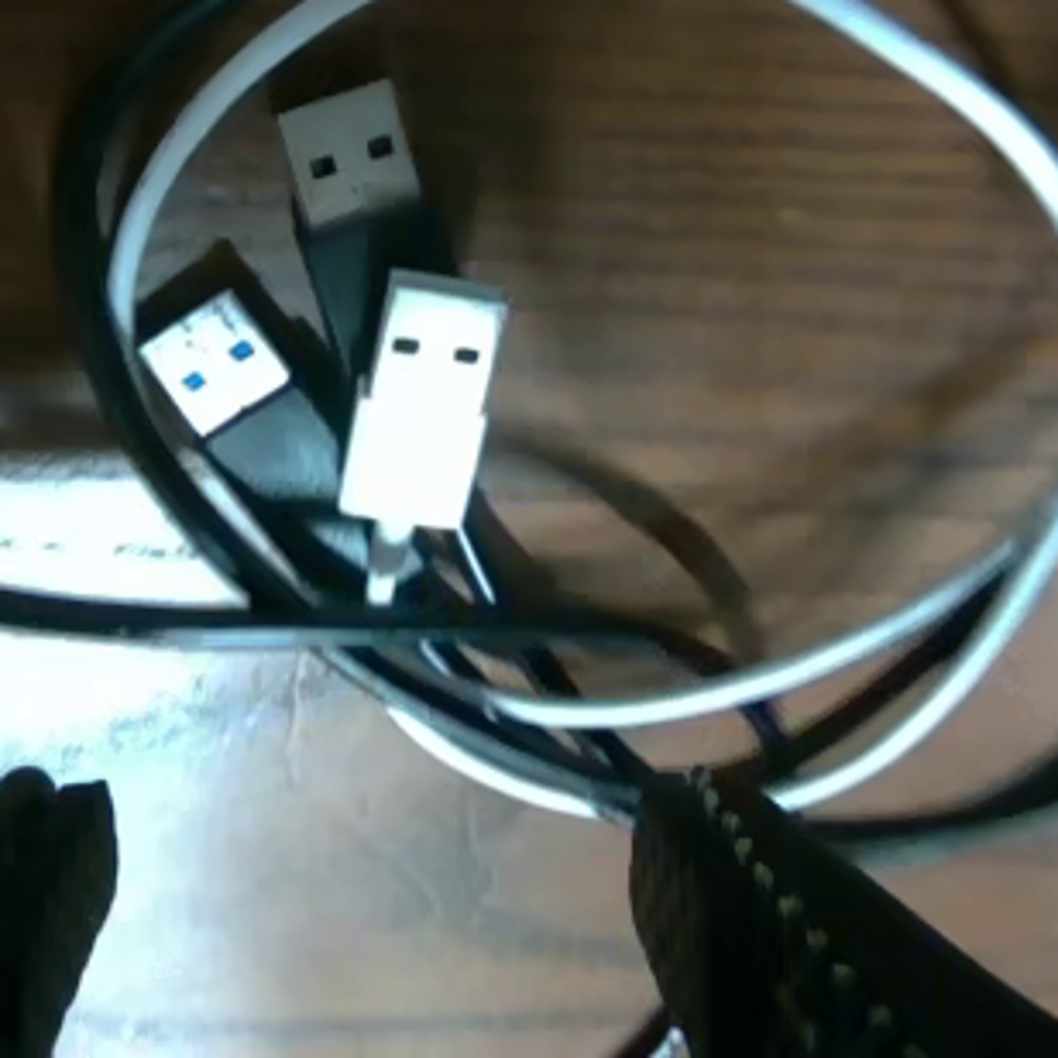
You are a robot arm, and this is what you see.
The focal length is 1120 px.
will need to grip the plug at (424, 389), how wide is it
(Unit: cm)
1.3
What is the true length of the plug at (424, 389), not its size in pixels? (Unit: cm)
2.6
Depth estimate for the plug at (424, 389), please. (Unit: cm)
11.3
